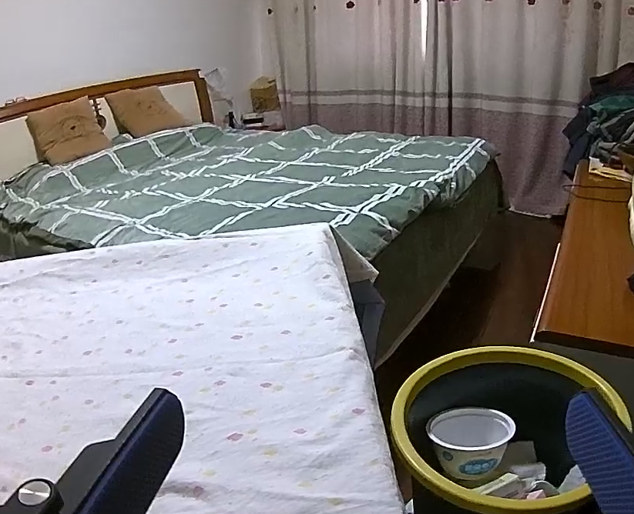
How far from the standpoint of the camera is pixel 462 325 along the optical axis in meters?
1.939

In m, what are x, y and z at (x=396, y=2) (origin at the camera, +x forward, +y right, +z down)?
(3.024, 0.525, -1.836)

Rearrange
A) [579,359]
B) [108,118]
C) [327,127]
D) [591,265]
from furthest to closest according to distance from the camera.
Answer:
[327,127], [108,118], [591,265], [579,359]

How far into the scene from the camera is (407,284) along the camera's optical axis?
4.623 feet

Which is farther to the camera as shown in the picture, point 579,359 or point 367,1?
point 367,1

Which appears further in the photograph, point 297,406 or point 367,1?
point 367,1

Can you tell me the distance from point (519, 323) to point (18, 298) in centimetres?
186.6

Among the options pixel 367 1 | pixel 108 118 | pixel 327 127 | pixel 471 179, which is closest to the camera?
pixel 471 179

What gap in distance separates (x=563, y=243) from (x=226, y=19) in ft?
10.885

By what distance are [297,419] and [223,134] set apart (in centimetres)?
282.8

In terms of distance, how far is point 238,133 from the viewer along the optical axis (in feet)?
9.684

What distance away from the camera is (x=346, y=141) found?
96.03 inches

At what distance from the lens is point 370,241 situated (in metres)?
1.203

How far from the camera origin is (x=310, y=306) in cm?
53.6

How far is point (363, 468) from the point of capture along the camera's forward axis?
1.021ft

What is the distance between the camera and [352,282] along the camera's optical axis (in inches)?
30.09

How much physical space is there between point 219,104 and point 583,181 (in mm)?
2821

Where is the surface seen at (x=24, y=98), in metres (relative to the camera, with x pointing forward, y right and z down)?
(2.281, -1.745, -0.919)

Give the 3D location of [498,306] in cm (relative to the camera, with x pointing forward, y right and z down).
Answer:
(204.9, 82.9, 22.8)

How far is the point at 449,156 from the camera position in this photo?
79.50 inches

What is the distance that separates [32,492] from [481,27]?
334.7cm

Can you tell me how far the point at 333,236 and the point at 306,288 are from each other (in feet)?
0.486

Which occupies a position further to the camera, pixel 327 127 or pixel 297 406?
pixel 327 127
